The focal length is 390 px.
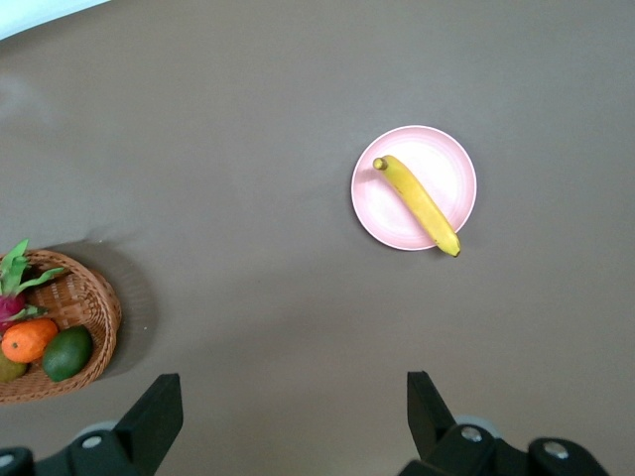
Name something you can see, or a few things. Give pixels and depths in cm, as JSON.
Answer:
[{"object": "pale pink plate", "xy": [445, 164], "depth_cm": 61.3}, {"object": "yellow banana", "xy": [417, 204], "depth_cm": 58.2}]

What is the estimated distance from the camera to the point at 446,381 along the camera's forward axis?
66.0cm

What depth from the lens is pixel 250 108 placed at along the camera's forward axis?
0.626 metres

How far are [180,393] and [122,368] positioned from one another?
636mm

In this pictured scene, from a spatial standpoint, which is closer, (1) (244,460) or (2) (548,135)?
(2) (548,135)

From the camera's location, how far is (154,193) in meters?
0.649

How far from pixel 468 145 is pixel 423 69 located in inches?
5.52

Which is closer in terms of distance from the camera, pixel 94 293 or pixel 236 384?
pixel 94 293

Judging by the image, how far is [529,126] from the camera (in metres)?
0.607

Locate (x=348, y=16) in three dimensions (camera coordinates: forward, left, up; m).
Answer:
(0.603, -0.046, 0.353)

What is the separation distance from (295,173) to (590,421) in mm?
660

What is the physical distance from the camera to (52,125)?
645 millimetres

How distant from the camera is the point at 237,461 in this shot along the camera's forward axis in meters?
0.696

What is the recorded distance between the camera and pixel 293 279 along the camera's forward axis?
654 millimetres

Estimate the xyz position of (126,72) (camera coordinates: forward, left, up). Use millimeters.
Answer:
(629, 320, 276)

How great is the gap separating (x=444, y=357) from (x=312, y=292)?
0.828ft

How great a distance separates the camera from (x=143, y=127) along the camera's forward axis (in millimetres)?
638
